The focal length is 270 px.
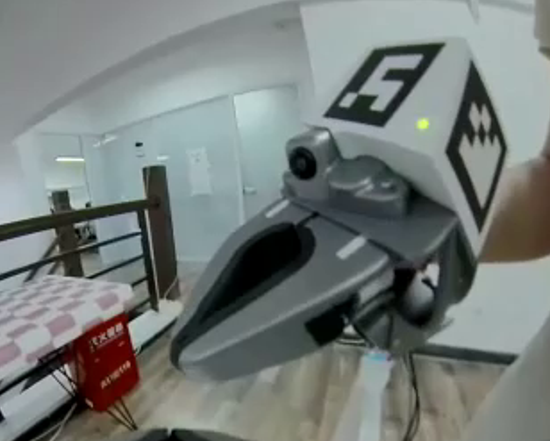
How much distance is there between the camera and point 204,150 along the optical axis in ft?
12.408

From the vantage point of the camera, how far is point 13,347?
348 mm

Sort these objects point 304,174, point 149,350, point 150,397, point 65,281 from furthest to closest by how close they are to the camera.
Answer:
point 149,350 → point 150,397 → point 65,281 → point 304,174

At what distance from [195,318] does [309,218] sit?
0.078 m

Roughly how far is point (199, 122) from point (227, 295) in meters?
3.996

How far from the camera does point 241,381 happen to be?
1300 mm

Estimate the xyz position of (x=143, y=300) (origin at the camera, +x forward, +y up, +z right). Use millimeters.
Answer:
(1744, -569, -935)

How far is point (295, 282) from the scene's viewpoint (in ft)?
0.365

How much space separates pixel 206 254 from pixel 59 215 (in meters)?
2.923

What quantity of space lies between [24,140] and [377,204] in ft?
13.383

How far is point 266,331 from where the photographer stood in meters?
0.098

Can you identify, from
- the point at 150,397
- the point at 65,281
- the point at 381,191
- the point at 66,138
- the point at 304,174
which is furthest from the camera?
the point at 66,138

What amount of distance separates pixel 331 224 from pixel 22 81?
347.9 cm

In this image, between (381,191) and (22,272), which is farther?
(22,272)

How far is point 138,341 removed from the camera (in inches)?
57.72

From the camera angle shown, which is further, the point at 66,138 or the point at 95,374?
the point at 66,138

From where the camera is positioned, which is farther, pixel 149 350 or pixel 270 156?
pixel 270 156

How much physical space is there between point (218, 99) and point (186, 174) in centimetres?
112.2

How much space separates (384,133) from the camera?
0.119m

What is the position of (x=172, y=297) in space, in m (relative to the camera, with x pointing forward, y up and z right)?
(2.070, -0.626, -0.829)

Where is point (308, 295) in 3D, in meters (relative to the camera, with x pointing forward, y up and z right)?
(0.104, -0.027, 0.013)

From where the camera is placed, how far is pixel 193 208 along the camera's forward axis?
3.901 meters

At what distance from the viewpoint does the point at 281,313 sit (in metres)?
0.100
